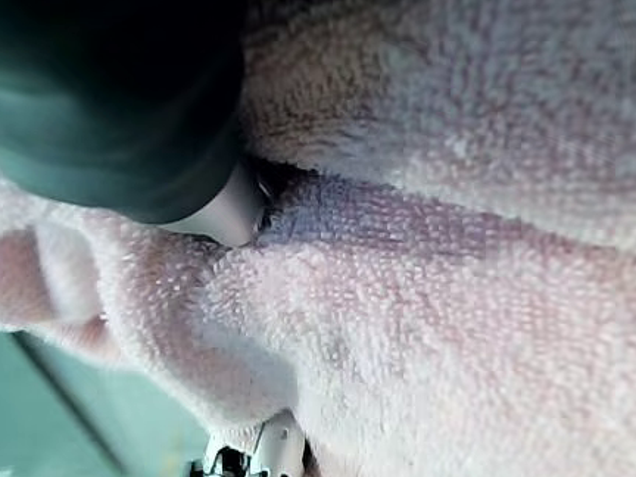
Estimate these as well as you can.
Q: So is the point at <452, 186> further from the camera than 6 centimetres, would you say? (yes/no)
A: Yes
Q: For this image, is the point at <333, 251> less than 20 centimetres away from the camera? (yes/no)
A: Yes
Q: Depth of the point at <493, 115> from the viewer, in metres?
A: 0.089 metres
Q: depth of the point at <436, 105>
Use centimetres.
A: 9.0 centimetres
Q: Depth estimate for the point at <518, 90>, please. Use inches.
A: 3.4 inches
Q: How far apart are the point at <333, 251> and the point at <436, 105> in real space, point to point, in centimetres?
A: 3.4 centimetres
